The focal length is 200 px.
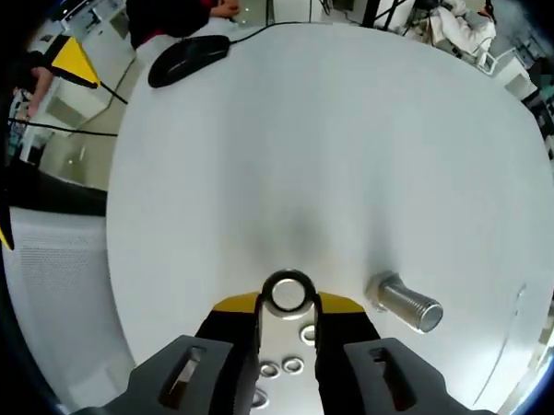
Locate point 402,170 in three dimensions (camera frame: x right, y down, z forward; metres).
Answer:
(0.108, -0.032, 0.142)

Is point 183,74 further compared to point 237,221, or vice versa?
point 183,74

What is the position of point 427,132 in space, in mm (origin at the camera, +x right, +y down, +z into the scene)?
(152, -78, 145)

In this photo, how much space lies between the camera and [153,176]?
161 mm

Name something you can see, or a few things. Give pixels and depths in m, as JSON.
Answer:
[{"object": "grey upright bolt", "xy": [405, 303], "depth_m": 0.082}, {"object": "black mouse", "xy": [189, 59], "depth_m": 0.159}, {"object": "large washer", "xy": [289, 277], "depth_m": 0.123}]

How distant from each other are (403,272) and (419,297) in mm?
59

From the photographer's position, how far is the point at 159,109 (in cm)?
17.4

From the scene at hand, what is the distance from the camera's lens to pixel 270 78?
6.49 inches

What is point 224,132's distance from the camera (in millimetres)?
159

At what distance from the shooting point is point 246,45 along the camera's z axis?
177 mm

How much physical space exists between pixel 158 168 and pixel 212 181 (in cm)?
6.4

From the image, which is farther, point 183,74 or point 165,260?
point 183,74

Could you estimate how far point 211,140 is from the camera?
0.159 meters

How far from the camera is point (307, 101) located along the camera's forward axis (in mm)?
157

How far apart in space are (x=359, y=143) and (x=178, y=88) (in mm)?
204

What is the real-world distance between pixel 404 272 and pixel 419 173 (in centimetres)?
8.9

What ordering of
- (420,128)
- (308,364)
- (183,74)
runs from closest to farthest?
(308,364)
(420,128)
(183,74)

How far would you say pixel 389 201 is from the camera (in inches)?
5.48
